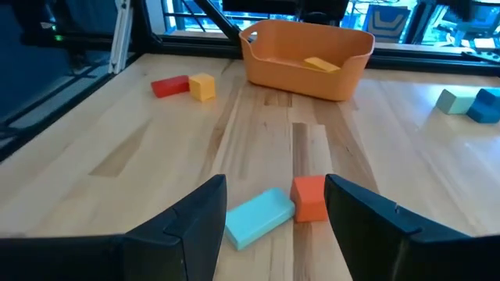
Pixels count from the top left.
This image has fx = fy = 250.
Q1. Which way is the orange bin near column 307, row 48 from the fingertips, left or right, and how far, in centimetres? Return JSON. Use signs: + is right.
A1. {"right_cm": 8.9}

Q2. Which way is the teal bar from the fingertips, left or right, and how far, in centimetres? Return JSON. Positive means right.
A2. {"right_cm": -0.9}

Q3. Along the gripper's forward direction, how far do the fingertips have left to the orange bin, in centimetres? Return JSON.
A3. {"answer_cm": 42.3}

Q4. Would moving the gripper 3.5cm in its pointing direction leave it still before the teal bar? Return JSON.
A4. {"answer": true}

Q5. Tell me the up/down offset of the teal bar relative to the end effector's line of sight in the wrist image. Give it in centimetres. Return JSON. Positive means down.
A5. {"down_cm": 7.8}

